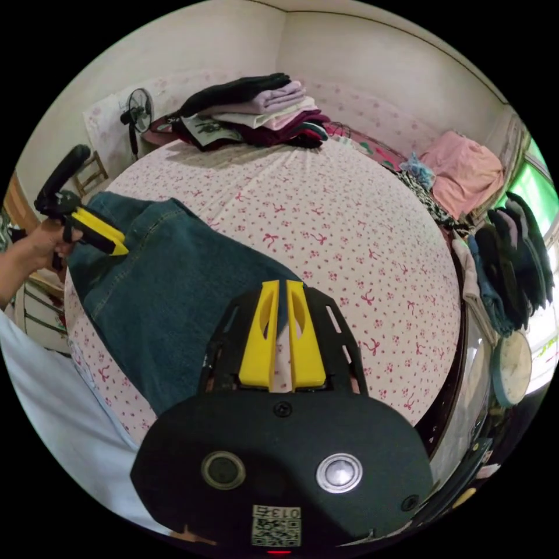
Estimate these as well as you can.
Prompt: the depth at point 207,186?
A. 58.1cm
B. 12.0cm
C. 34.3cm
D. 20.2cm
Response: C

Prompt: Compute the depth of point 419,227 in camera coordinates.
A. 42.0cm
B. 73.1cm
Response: A

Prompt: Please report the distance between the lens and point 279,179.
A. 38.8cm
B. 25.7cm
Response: A

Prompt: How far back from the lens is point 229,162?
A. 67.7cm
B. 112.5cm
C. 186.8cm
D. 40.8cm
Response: D

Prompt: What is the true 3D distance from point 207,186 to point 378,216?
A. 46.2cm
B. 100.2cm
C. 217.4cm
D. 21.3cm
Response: A

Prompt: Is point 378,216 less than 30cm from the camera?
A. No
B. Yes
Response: A

